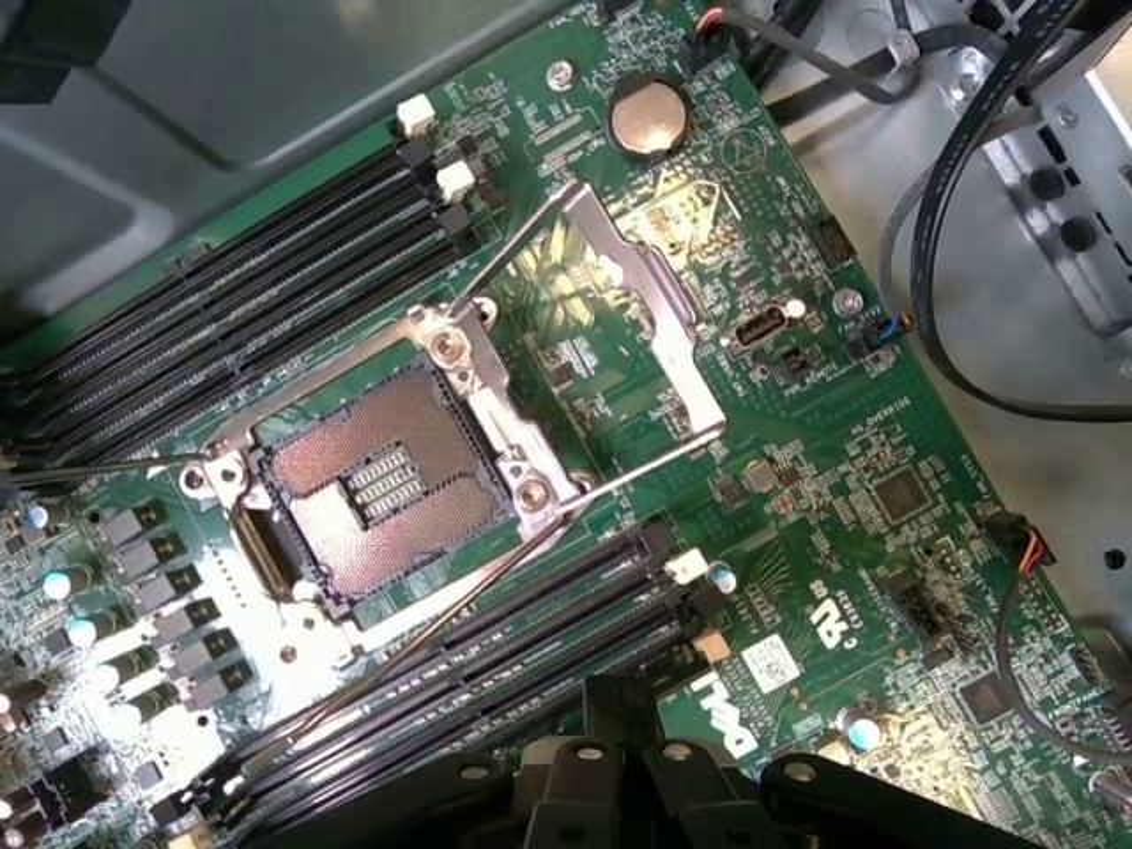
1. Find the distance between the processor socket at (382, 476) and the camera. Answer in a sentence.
Measured from the camera, the processor socket at (382, 476) is 19.4 centimeters away.
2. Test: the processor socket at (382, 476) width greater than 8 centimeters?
no
